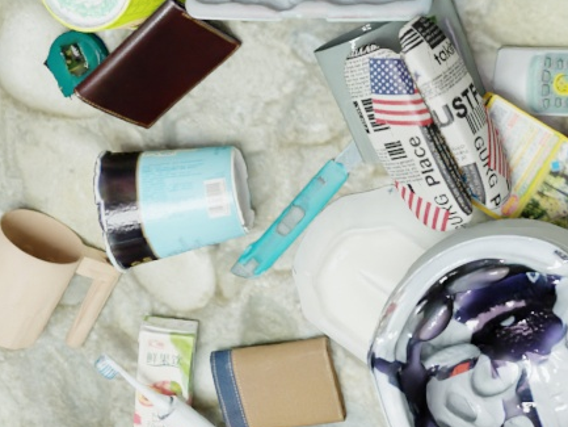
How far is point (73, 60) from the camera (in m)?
1.062
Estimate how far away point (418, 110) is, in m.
0.902
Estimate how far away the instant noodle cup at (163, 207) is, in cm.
105.6
